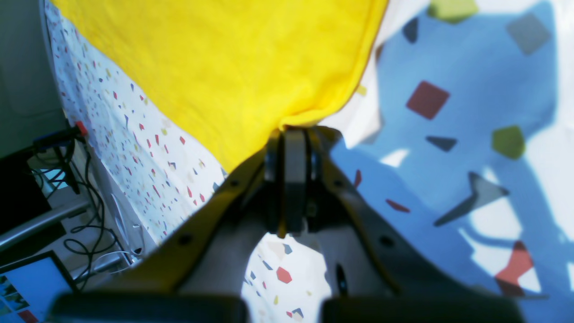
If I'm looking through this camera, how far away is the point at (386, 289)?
52 millimetres
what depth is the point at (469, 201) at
86 millimetres
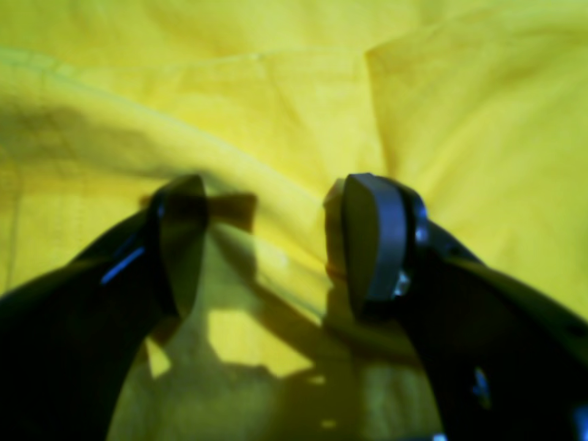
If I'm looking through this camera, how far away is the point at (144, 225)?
81 millimetres
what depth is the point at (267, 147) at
115 millimetres
